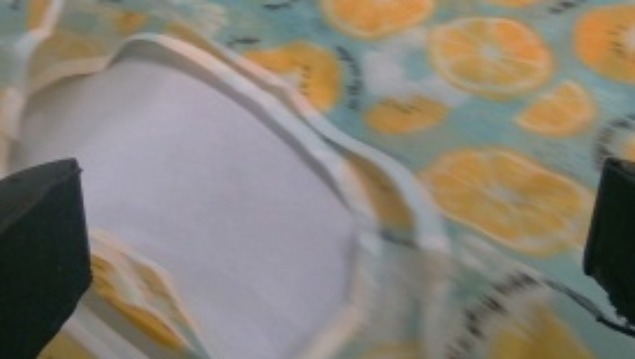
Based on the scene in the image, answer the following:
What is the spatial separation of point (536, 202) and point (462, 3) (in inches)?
4.16

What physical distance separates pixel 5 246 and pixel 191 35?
6.86 inches

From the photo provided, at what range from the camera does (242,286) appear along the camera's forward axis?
0.544 ft

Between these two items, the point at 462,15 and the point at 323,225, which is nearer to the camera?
the point at 323,225

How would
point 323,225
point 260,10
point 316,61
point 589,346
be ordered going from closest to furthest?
point 589,346, point 323,225, point 316,61, point 260,10

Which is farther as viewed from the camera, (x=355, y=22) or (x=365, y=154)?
(x=355, y=22)

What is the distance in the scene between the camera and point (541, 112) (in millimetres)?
190

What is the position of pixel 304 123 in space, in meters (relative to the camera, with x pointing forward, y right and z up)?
(0.193, -0.005, 0.022)

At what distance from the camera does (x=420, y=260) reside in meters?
0.142

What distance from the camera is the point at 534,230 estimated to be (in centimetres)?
14.8

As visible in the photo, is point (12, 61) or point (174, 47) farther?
point (174, 47)

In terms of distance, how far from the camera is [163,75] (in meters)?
0.216

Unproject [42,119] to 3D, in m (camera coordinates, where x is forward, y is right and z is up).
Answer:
(0.207, -0.118, 0.026)

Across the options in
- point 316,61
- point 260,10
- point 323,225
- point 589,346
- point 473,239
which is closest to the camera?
point 589,346

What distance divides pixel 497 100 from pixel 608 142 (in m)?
0.040

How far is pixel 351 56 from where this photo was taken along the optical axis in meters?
0.211

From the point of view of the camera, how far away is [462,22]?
0.717ft

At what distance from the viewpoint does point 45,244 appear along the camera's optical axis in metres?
0.075

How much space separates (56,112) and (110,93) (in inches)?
0.93

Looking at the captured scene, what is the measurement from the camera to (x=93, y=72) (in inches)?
8.61

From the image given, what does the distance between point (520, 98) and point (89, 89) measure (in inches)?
7.04

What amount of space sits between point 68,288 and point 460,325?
83 mm

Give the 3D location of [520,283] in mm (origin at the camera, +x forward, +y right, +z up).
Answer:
(118, 46, -23)
